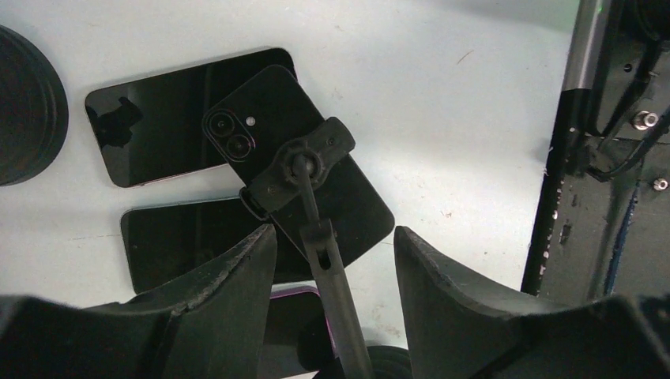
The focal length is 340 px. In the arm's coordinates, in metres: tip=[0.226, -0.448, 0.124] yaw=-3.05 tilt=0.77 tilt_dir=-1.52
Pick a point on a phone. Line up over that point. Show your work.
Phone: pixel (266, 114)
Spot straight below the gripper: (330, 217)
Error right in the picture: about -0.043 m
Error up in the picture: about 0.060 m
Picture right, in the arm's axes = (cos(yaw), sin(yaw)) = (cos(-3.05), sin(-3.05)) = (-0.996, -0.091)
Picture up, in the arm's axes = (-sin(yaw), cos(yaw)) = (0.091, -0.996)
Move = error right * picture right + error up * picture up = -0.043 * (-0.996, -0.091) + 0.060 * (0.091, -0.996) = (0.048, -0.056) m
New position = tip + move = (0.226, -0.448) + (0.048, -0.056) = (0.274, -0.504) m
Length of the move = sqrt(0.048^2 + (-0.056)^2) = 0.074 m
Lined up to begin with (within 0.02 m)? 0.074 >= 0.02, so no
